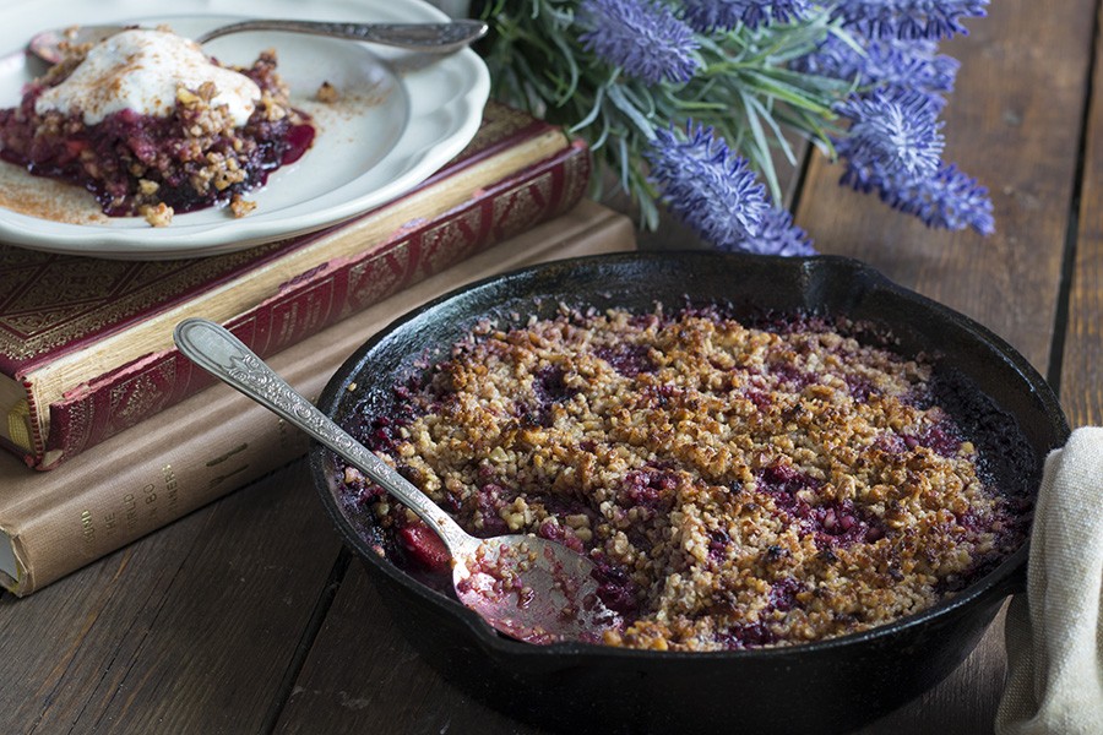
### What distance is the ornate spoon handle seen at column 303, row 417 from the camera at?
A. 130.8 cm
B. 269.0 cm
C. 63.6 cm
C.

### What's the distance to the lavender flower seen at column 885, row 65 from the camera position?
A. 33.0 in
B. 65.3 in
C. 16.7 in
A.

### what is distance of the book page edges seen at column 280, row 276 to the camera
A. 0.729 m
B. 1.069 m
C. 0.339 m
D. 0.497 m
A.

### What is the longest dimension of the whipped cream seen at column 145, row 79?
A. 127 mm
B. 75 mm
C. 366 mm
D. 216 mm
B.

